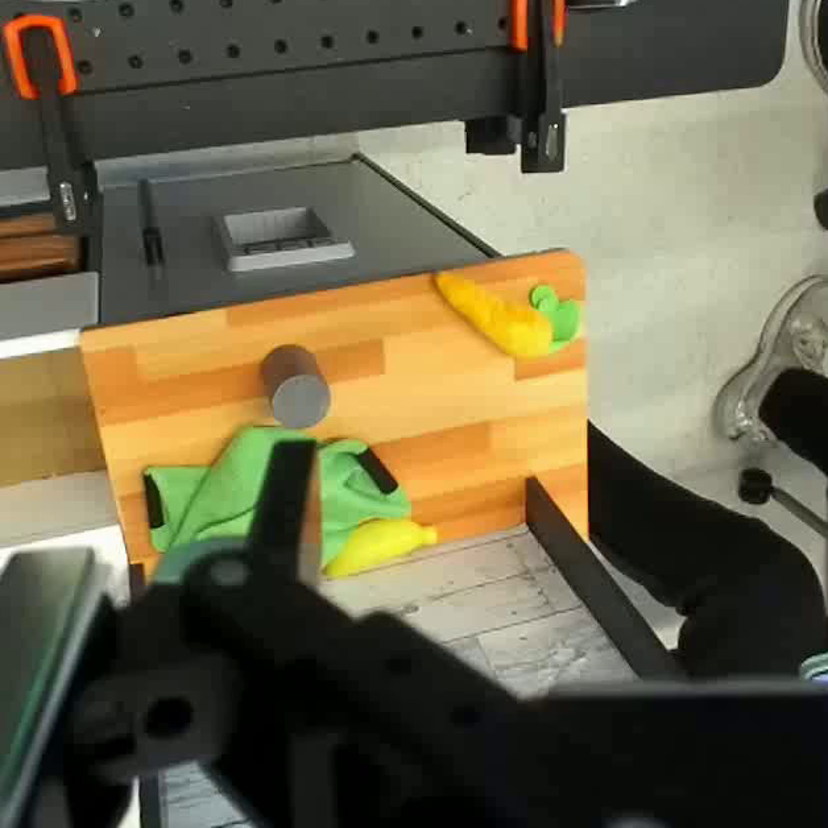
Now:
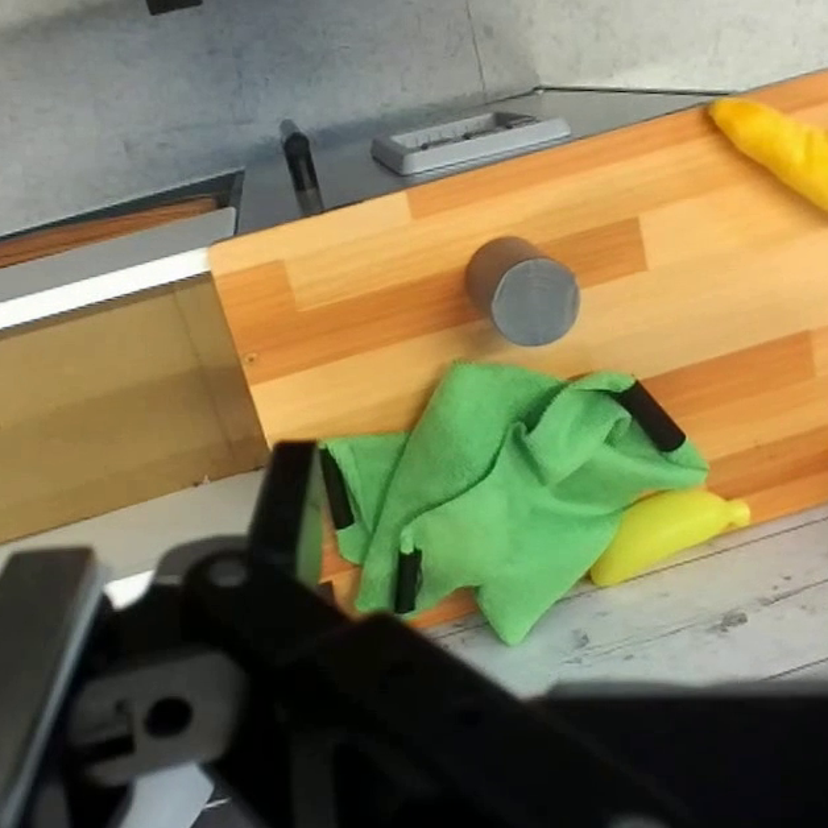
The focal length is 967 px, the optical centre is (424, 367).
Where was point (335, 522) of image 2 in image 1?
[150, 524]
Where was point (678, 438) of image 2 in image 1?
[393, 485]
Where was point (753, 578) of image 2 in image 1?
[430, 580]
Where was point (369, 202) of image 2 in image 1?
[199, 312]
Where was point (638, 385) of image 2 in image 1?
[370, 450]
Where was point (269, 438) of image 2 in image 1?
[109, 461]
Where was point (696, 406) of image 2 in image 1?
[408, 464]
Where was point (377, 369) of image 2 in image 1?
[193, 422]
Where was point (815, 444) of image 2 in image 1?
[485, 494]
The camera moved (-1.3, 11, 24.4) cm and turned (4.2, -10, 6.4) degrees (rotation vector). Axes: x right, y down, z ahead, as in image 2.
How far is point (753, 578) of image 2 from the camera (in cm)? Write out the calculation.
Same point in image 1: (430, 580)
Lens distortion: small
With the camera's turn undone = (430, 580) rotated by (-4.2, 10, -6.4) degrees = (631, 649)
Disparity in x = 631 − 753 = -122 px
Pixels from centre = 631 − 424 = 207 px
Depth = (focal length × move right − pixels from centre × move ahead) ÷ disparity = (967 × (-1.3) − 207 × 24.4) ÷ (-122) = (-1257.1 − 5050.8) ÷ (-122) = -6307.9 ÷ (-122) = 51.7 cm
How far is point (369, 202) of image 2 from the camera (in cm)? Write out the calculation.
Same point in image 1: (199, 312)
Lens distortion: small
With the camera's turn undone = (199, 312) rotated by (-4.2, 10, -6.4) degrees = (371, 399)
Disparity in y = 399 − 202 = 197 px
Pixels from centre = 399 − 367 = 32 px
Depth = (focal length × move down − pixels from centre × move ahead) ÷ disparity = (967 × 11 − 32 × 24.4) ÷ 197 = (10637 − 780.8) ÷ 197 = 9856.2 ÷ 197 = 50.0 cm
